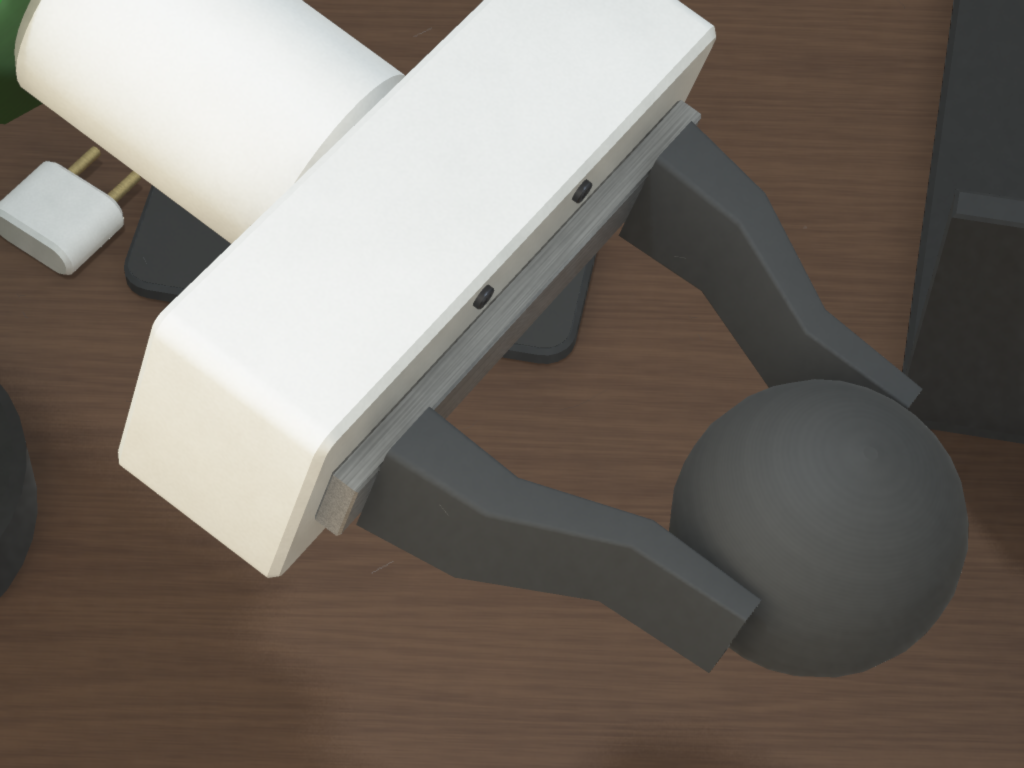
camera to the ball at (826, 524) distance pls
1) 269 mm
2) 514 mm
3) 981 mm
2
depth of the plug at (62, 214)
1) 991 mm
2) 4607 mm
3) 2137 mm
1
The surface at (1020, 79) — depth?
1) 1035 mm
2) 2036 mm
1
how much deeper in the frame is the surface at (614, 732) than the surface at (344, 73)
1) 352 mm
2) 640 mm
1
